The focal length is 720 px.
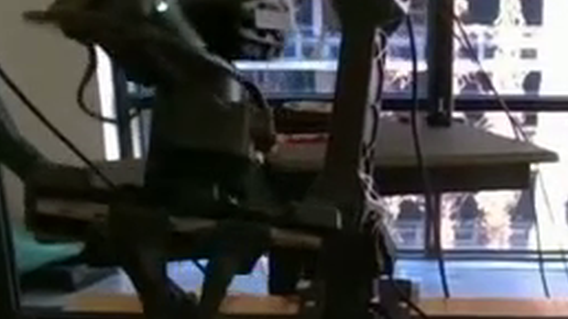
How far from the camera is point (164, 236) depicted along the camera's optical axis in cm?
45.7

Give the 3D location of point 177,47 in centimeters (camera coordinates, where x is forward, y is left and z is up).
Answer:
(46.2, 6.1, 6.6)

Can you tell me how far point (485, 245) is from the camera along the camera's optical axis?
3.625 m

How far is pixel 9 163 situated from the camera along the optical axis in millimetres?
745

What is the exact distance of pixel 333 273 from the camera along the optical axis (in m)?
0.716

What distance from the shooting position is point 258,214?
470mm

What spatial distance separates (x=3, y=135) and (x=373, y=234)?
1.190 ft

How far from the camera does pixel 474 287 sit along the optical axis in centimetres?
324.0

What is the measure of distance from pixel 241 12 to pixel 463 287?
2.964 m

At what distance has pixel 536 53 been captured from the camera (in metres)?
3.443

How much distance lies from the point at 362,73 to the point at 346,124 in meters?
0.051

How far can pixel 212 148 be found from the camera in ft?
1.485

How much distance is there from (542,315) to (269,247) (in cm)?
43.3

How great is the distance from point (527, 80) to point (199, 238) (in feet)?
10.780

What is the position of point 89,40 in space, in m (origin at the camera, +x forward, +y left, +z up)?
(0.447, 0.108, 0.066)

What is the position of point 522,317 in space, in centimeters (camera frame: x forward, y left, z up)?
(75.7, -26.7, -17.7)

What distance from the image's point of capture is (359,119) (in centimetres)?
70.3
